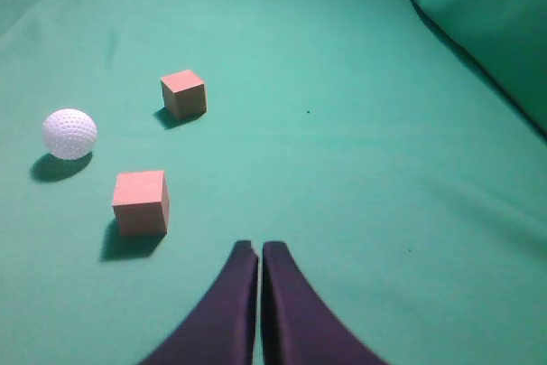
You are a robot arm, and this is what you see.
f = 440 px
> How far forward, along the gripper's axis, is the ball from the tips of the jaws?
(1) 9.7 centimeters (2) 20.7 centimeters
2
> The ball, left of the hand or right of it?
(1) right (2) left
2
